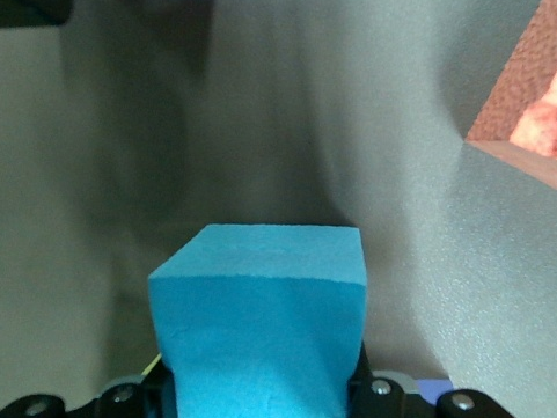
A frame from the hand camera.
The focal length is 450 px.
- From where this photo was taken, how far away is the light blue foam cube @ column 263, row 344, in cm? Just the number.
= 12.0
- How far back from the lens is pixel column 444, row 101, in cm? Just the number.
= 16.1
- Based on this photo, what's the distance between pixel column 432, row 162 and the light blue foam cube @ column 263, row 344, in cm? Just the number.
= 9.3
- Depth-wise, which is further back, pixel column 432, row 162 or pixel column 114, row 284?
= pixel column 114, row 284
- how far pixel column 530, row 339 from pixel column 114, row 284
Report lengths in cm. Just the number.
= 16.9
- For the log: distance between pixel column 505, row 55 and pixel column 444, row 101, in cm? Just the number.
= 2.7
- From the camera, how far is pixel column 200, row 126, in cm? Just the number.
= 17.7
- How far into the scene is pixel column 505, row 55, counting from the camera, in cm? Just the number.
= 15.5
